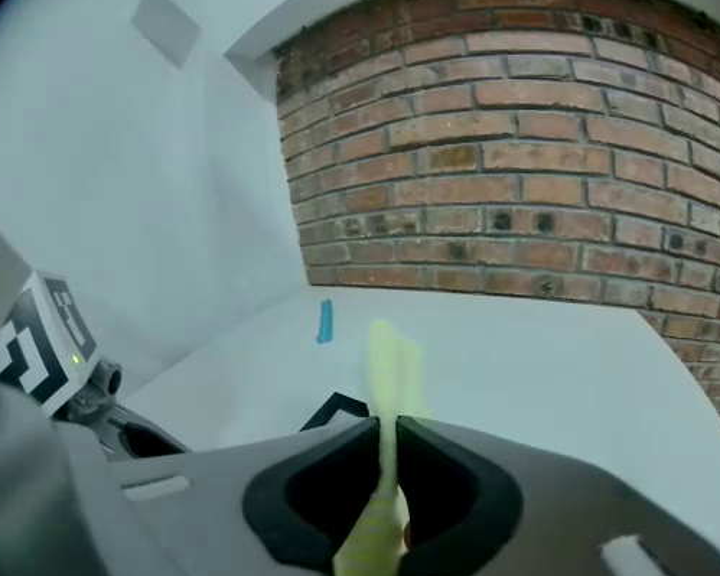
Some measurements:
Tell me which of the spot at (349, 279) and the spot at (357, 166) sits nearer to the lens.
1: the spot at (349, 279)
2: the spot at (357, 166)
2
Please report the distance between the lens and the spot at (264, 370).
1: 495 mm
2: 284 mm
2
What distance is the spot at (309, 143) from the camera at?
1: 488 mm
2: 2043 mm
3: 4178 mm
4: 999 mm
1
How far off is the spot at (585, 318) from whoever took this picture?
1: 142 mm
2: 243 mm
2
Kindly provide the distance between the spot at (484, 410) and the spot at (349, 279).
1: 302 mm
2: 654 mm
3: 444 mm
3
